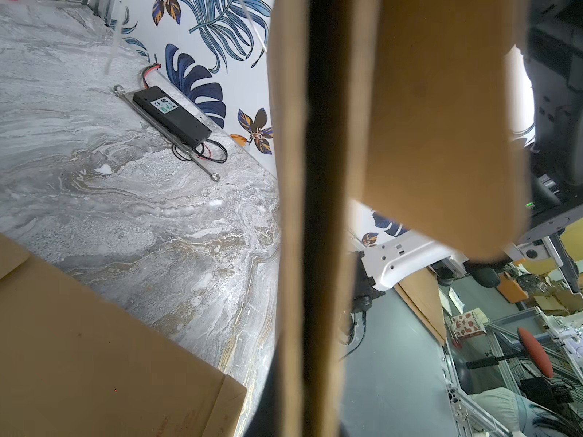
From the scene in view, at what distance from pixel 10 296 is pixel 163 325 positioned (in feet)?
0.476

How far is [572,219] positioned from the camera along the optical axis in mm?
307

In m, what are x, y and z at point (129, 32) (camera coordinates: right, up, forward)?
(-0.415, 0.447, 0.617)

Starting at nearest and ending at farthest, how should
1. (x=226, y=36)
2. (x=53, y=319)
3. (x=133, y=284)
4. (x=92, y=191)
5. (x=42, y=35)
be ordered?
(x=53, y=319) → (x=133, y=284) → (x=92, y=191) → (x=42, y=35) → (x=226, y=36)

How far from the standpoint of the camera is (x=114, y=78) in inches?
18.95

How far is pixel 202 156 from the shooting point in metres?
0.526

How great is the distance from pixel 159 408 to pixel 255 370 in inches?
5.09

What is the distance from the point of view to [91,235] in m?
0.325

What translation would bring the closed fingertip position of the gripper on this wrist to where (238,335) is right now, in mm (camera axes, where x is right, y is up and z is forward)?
(-83, -120, 285)

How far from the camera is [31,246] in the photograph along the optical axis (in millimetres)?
282

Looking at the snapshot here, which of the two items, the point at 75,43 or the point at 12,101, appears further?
the point at 75,43

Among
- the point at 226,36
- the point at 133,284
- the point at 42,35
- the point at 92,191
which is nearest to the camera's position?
the point at 133,284

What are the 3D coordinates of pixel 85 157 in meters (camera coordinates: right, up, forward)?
(-0.305, 0.086, 0.367)

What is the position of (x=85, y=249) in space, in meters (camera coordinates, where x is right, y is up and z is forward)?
(-0.255, -0.035, 0.313)

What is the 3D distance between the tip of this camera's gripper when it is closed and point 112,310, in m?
0.296

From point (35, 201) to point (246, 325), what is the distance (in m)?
0.312

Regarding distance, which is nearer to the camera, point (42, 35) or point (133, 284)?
point (133, 284)

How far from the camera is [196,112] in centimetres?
59.1

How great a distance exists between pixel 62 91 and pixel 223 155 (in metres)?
0.281

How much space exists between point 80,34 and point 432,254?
76.9cm

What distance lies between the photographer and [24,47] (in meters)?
0.392

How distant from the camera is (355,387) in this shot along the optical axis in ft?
1.562

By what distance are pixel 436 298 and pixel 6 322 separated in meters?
1.074

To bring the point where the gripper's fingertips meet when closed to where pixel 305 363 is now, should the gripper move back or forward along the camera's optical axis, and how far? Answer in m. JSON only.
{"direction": "back", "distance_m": 0.020}

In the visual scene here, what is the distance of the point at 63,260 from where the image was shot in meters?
0.293

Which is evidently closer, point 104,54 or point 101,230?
point 101,230

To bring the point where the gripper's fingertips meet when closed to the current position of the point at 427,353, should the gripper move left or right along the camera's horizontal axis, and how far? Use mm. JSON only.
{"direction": "right", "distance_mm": 386}
